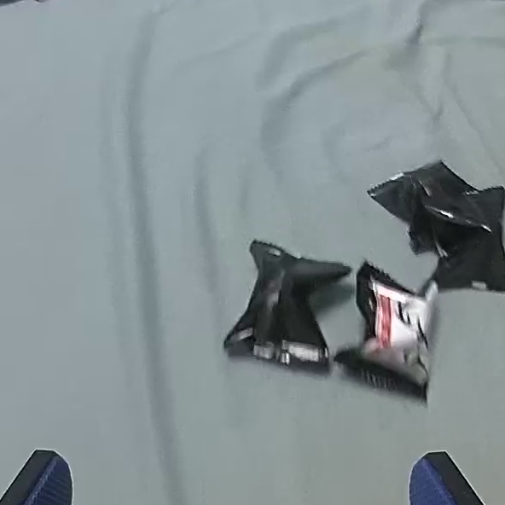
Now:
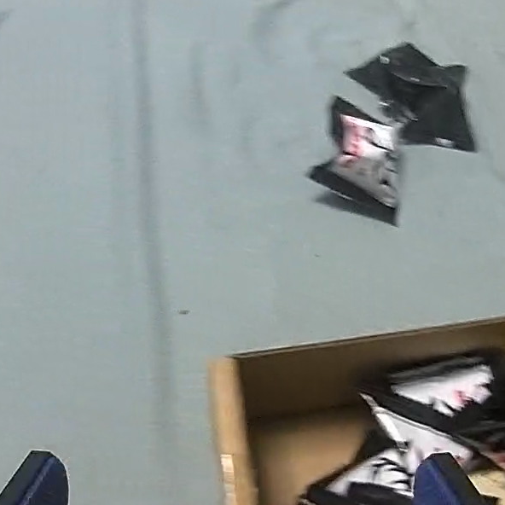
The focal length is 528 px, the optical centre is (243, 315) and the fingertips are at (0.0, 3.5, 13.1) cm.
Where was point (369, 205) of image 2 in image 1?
[398, 386]
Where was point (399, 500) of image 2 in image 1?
out of view
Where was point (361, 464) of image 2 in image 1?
out of view
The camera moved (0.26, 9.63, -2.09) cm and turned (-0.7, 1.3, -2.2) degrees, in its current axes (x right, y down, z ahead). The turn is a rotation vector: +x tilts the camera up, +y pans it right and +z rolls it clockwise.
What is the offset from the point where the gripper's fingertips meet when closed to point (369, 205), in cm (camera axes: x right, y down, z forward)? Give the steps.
Match in image 1: (398, 386)
Lens distortion: small
Corrected for the turn = (398, 386) rotated by (0.7, -1.3, 2.2) degrees = (382, 385)
Shift in y = 385 - 205 = 180 px
Pixels from centre = 385 - 315 = 70 px
Depth = (focal length * move down - pixels from centre * move ahead) / shift = (528 * 9.63 - 70 * (-2.09)) / 180 = (5084.64 - (-146.3)) / 180 = 5230.94 / 180 = 29.1 cm
Right of the camera ~ 7.2 cm
Down from the camera ~ -6.3 cm
Offset = (right, down, depth) - fingertips = (7.2, -6.3, 29.1) - (0.0, 3.5, 13.1) = (7.2, -9.8, 16.0) cm
Between the fingers? no
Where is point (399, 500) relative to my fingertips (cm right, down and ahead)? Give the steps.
Match in image 1: out of view, so can't triangulate
Estimated depth ~ 17.8 cm
Right of the camera ~ 5.7 cm
Down from the camera ~ 6.7 cm
Offset = (right, down, depth) - fingertips = (5.7, 6.7, 17.8) - (0.0, 3.5, 13.1) = (5.7, 3.2, 4.7) cm
Between the fingers? no
